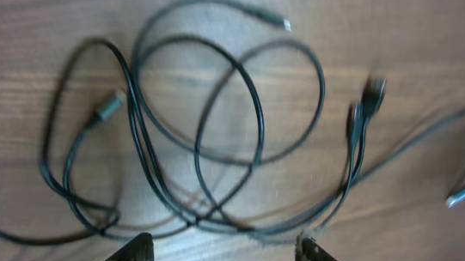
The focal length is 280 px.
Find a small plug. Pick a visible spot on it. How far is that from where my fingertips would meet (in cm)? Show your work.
Where the fingertips would meet: pixel (225, 249), depth: about 9.5 cm
Small plug: pixel (113, 103), depth: about 24.4 cm
Forward = object depth - fingertip depth = 24.4 - 9.5 = 14.9 cm
Right of the fingertips: about -10.0 cm
Down from the fingertips: about -7.5 cm
Straight-line distance = sqrt(forward^2 + right^2 + down^2) = sqrt(14.9^2 + (-10.0)^2 + (-7.5)^2) = 19.4 cm
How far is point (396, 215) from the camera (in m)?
0.353
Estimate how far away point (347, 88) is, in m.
0.283
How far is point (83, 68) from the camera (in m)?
0.231
